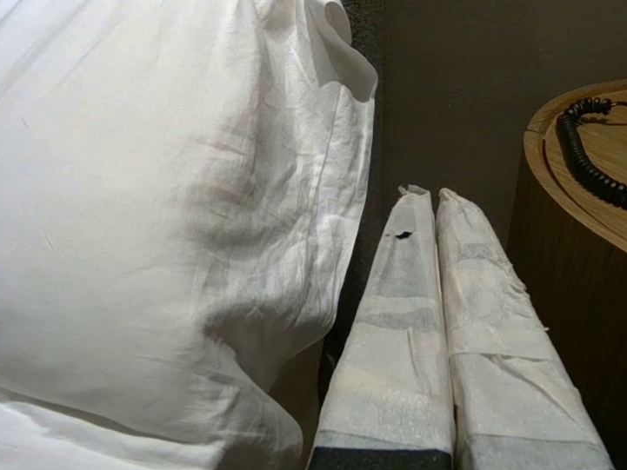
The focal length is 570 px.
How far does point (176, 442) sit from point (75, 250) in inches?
4.09

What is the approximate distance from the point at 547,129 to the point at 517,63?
235mm

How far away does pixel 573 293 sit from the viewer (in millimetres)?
388

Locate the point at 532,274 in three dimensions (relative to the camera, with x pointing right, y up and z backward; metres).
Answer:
(0.176, -0.032, -0.437)

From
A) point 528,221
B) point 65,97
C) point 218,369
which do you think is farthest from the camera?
point 528,221

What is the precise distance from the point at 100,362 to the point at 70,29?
23.9 cm

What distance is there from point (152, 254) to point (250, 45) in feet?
0.58

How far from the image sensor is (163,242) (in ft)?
0.97

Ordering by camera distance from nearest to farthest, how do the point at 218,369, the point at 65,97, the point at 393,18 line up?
1. the point at 218,369
2. the point at 65,97
3. the point at 393,18

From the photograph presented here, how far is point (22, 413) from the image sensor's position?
0.28 m

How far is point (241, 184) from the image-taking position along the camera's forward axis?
1.138 ft

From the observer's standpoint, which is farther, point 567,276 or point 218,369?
point 567,276

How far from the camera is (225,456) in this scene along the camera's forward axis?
283mm

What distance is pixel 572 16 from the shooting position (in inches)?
25.10

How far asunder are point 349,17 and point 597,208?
0.788 ft

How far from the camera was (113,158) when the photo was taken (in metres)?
0.32

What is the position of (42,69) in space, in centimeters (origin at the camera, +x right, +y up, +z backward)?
(-16.4, 10.2, -36.8)

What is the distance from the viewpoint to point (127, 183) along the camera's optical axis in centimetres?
31.0

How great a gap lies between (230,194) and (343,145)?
4.78 inches

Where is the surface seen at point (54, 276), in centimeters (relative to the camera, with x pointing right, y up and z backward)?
(-12.0, -2.0, -28.2)

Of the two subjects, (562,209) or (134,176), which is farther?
(562,209)

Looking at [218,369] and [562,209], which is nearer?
[218,369]

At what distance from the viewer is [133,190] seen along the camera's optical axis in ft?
1.01
